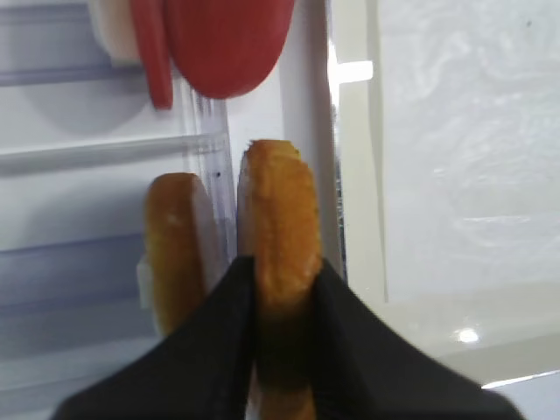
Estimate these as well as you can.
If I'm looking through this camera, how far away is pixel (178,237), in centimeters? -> ~14.8 cm
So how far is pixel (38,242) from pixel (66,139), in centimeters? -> ~5.6 cm
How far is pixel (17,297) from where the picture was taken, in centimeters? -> ~22.6 cm
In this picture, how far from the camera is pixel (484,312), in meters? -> ~0.272 m
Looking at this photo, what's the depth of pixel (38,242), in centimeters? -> ~22.5 cm
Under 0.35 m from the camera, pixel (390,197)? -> yes
